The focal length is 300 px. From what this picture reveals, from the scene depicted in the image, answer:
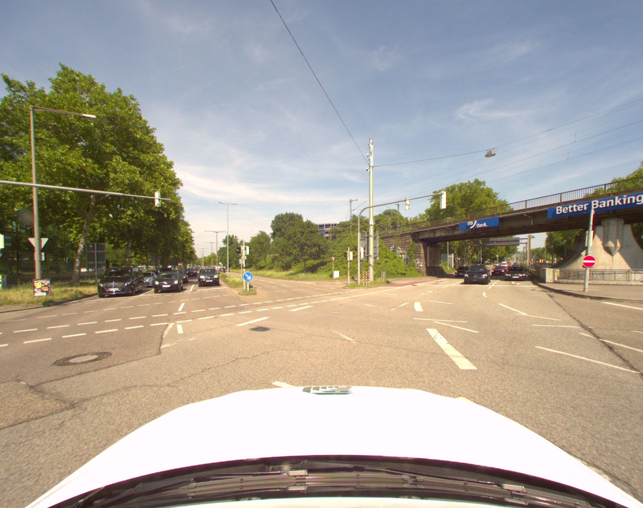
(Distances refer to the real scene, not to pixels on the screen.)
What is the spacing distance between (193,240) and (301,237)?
872 inches

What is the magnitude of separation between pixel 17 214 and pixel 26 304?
8494mm

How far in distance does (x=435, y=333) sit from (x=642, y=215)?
28340mm

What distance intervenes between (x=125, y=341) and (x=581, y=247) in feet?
111

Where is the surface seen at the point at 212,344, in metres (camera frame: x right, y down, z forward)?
(-2.30, 1.89, 6.25)

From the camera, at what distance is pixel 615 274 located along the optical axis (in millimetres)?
19252

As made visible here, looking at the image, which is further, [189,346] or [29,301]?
[29,301]

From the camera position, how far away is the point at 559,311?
10.1 meters

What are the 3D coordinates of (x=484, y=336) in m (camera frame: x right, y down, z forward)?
(3.57, 1.78, 6.47)

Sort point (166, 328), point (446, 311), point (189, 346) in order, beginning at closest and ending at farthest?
point (189, 346)
point (166, 328)
point (446, 311)

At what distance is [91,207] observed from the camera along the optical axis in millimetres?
23862

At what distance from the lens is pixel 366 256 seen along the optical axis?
2824 centimetres

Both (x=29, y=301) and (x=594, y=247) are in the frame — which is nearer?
(x=29, y=301)

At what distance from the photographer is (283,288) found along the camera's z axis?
76.0ft

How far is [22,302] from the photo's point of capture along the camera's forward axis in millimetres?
14615

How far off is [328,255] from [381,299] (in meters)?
37.0

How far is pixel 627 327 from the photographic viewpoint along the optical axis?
23.7 ft

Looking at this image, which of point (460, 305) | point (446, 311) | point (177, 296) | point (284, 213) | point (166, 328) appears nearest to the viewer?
point (166, 328)

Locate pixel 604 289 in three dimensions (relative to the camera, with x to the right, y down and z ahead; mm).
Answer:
(14938, 1869, 15750)

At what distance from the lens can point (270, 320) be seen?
908cm

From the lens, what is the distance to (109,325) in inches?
355

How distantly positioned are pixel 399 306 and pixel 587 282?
17168 millimetres

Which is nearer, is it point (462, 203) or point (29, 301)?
point (29, 301)
